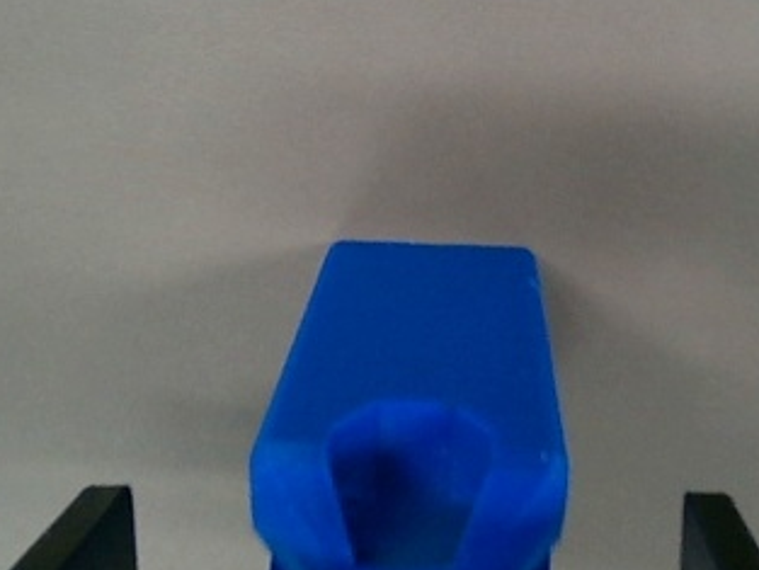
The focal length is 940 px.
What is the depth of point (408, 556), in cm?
13.6
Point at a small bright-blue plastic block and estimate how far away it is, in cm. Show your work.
Pixel: (411, 469)
Endpoints: (250, 477), (566, 477)
Size in the image = 566 - 250 = 316 px
Actual size ≈ 4.6 cm
Distance = focal length · actual size / size in the image = 940 · 4.6 / 316 = 13.7 cm
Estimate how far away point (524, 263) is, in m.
0.199
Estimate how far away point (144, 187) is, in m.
0.200
